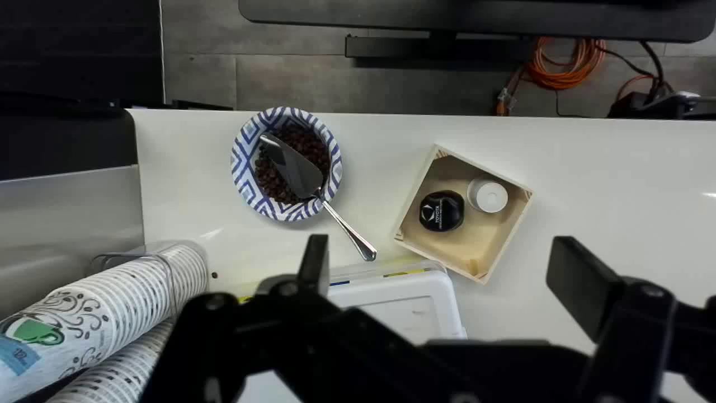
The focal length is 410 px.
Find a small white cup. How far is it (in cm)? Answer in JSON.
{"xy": [485, 191], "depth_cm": 50.3}
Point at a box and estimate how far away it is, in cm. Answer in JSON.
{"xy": [466, 248], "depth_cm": 56.7}
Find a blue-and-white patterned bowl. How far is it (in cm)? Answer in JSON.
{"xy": [279, 116], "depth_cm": 53.7}
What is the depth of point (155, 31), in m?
1.409
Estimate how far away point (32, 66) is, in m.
1.406
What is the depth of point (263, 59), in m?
1.447
